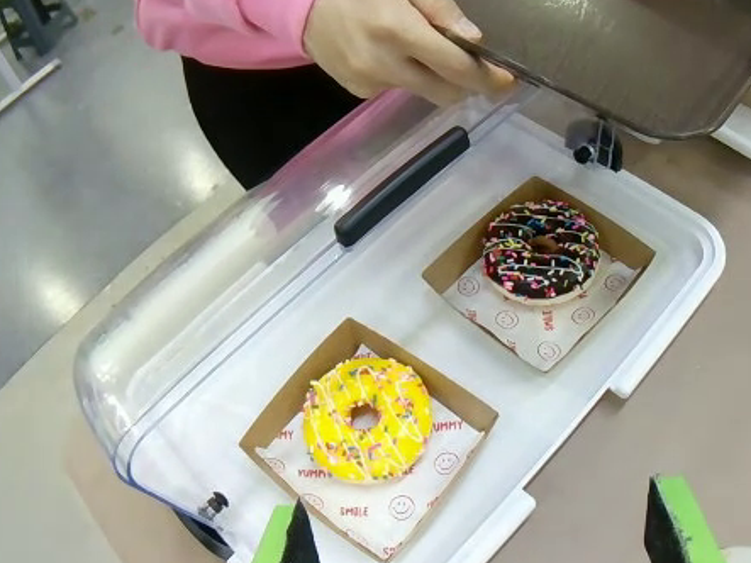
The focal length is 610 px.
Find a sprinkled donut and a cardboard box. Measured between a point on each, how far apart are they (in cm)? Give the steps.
Sprinkled donut: pixel (539, 255), depth ≈ 47.3 cm
Cardboard box: pixel (351, 333), depth ≈ 46.2 cm
Difference in the image plane ≈ 15.7 cm
Depth difference = 47.3 - 46.2 = 1.1 cm
Distance = √(difference in the image plane² + depth difference²) = √(15.7² + 1.1²) = 15.7 cm
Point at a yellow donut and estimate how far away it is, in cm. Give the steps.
Pixel: (382, 387)
Opposite edges: (304, 420), (431, 420)
Size in pixels = 431 - 304 = 127 px
True size ≈ 9.1 cm
Distance from the camera = focal length · true size / size in pixels = 610 · 9.1 / 127 = 43.7 cm
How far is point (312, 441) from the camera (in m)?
0.42
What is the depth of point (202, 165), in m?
1.93
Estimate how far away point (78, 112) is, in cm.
218.3
